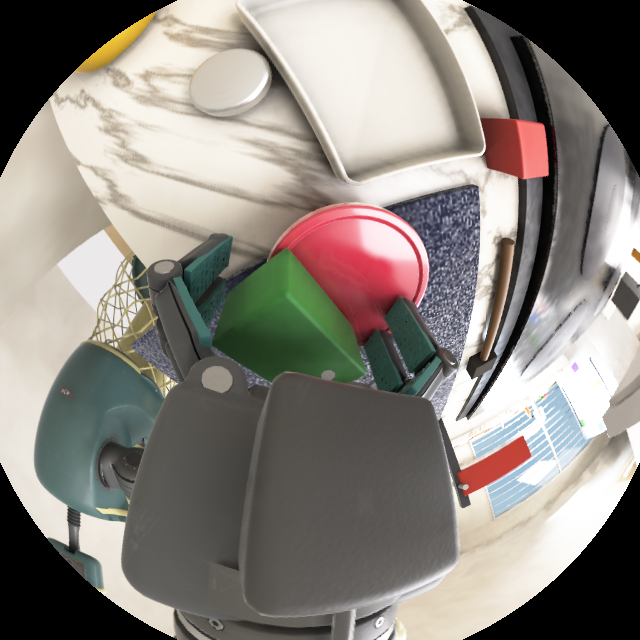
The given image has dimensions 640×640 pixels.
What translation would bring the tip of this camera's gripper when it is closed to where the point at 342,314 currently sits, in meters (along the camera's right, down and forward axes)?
(0.020, 0.011, -0.005)

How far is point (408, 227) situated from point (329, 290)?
5.7 centimetres

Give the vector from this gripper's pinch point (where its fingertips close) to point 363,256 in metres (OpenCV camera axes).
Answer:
(0.029, -0.020, -0.026)

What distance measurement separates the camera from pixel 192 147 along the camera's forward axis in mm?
92

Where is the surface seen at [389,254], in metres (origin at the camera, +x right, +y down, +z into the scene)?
(0.039, -0.036, 0.109)

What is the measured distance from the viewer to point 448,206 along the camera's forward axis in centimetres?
13.4

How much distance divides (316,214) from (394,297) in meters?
0.073

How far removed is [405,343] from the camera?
115 mm

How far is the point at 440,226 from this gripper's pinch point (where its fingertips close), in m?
0.127

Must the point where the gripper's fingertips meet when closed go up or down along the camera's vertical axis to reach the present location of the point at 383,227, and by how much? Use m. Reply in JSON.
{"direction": "up", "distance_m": 0.033}

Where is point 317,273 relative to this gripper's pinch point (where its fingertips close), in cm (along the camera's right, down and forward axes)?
(0.5, -1.1, -2.2)

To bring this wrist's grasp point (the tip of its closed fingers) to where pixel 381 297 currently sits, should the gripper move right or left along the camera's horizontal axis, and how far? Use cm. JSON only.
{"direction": "right", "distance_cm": 4.5}

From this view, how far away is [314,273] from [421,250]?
63 mm

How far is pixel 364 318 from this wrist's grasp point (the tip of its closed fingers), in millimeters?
39

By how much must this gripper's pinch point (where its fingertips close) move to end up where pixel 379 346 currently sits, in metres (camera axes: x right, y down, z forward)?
(0.046, 0.032, 0.002)

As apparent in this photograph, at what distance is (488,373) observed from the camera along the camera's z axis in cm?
38.5

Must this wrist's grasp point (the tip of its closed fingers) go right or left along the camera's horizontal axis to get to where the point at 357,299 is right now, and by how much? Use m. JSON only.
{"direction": "right", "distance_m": 0.029}

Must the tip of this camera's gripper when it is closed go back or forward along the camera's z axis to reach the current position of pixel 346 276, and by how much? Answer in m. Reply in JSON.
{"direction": "back", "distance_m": 0.019}

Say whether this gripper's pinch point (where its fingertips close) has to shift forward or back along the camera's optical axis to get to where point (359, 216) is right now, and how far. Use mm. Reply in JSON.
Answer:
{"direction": "back", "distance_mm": 43}

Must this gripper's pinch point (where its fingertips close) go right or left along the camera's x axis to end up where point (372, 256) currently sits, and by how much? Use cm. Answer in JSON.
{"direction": "right", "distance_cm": 3.5}
